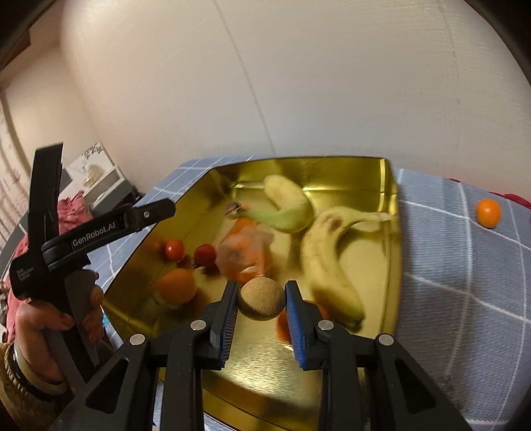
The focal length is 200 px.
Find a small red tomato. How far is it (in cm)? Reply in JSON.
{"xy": [174, 250], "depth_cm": 24.6}
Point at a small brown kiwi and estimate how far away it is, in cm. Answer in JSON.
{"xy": [261, 298], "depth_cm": 10.4}
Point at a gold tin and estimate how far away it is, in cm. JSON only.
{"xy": [261, 391], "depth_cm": 12.3}
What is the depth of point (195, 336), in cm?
7.0
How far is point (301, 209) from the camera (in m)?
0.190
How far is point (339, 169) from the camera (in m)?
0.236
